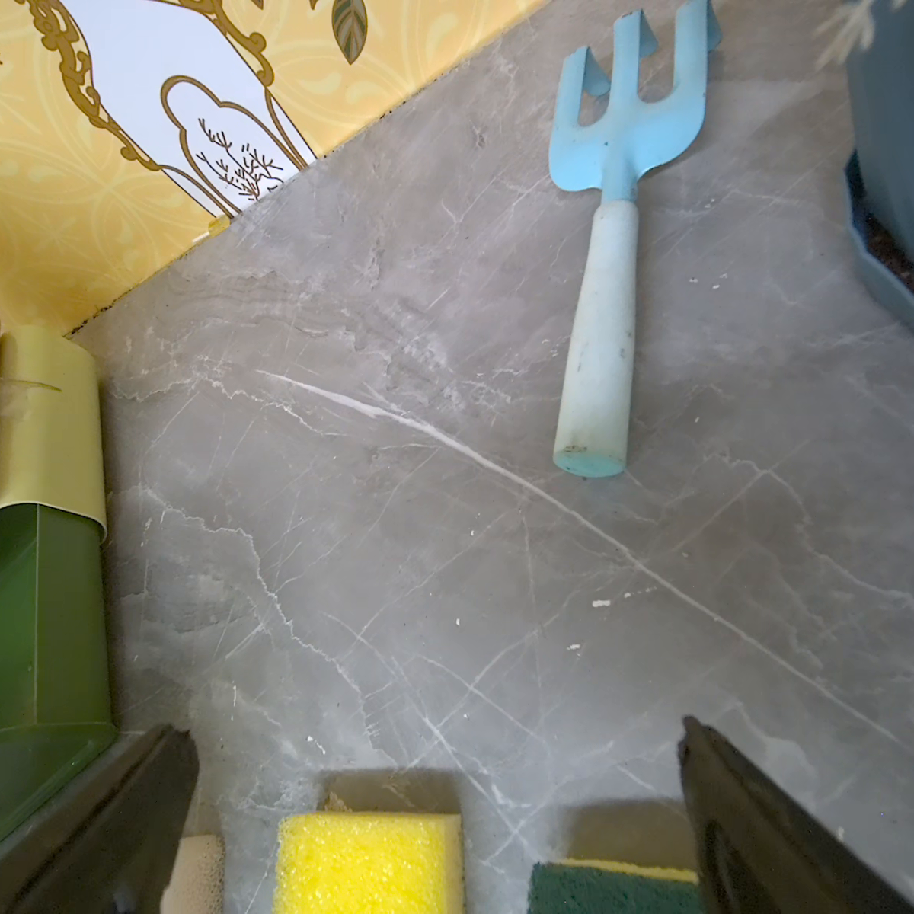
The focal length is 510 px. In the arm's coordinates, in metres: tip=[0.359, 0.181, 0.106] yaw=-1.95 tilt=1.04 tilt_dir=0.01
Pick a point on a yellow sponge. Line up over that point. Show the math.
Yellow sponge: at (356, 861)
Where the gripper would land: (585, 747)
Error right in the picture ≈ -0.081 m
Error up in the picture ≈ -0.035 m
Picture right, in the arm's axes = (cos(yaw), sin(yaw)) = (cos(-1.95), sin(-1.95)) = (-0.370, -0.929)
Picture up, in the arm's axes = (-sin(yaw), cos(yaw)) = (0.929, -0.370)
Move = error right × picture right + error up × picture up = -0.081 × (-0.370, -0.929) + (-0.035) × (0.929, -0.370) = (-0.003, 0.088) m
Goal = tip + move = (0.359, 0.181) + (-0.003, 0.088) = (0.356, 0.269) m
Distance to move = √((-0.003)² + 0.088²) = 0.088 m
Lined up before the move (within 0.02 m)? 0.088 ≥ 0.02, so no
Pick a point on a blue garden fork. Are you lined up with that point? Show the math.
Blue garden fork: at (605, 154)
Where the gripper would land: (585, 747)
Error right in the picture ≈ 0.046 m
Error up in the picture ≈ 0.210 m
Picture right, in the arm's axes = (cos(yaw), sin(yaw)) = (cos(-1.95), sin(-1.95)) = (-0.370, -0.929)
Picture up, in the arm's axes = (-sin(yaw), cos(yaw)) = (0.929, -0.370)
Move = error right × picture right + error up × picture up = 0.046 × (-0.370, -0.929) + 0.210 × (0.929, -0.370) = (0.178, -0.120) m
Goal = tip + move = (0.359, 0.181) + (0.178, -0.120) = (0.537, 0.061) m
Distance to move = √(0.178² + (-0.120)²) = 0.215 m
Lined up (within 0.02 m)? 0.215 ≥ 0.02, so no
